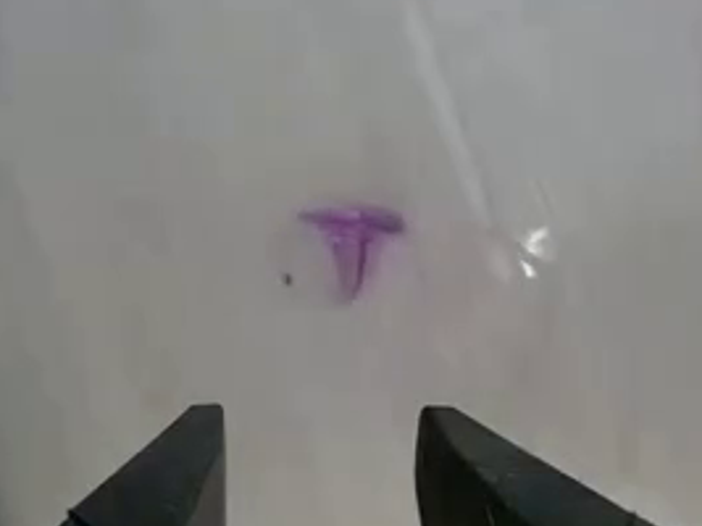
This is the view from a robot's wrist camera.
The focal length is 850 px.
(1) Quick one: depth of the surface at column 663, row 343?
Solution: 0.180 meters
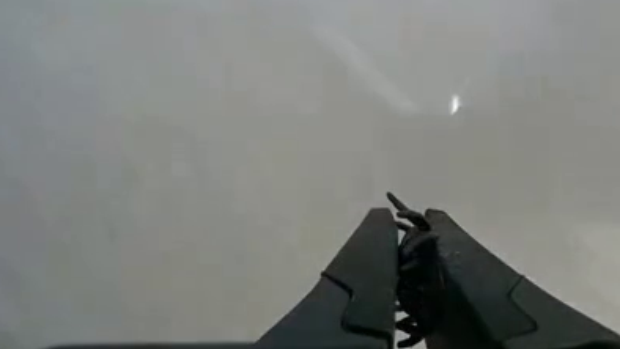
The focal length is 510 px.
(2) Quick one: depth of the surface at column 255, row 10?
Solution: 0.200 meters
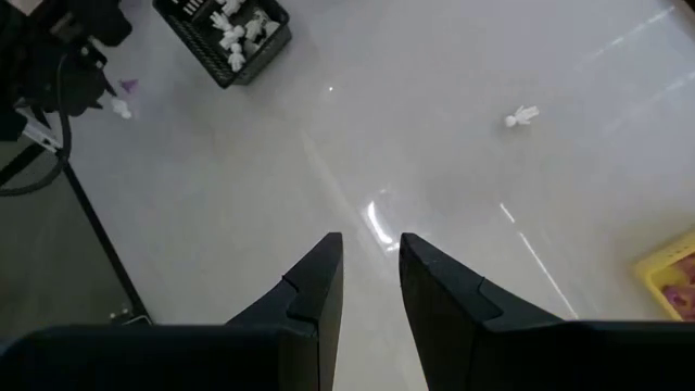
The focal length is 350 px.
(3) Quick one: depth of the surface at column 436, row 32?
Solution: 0.401 meters
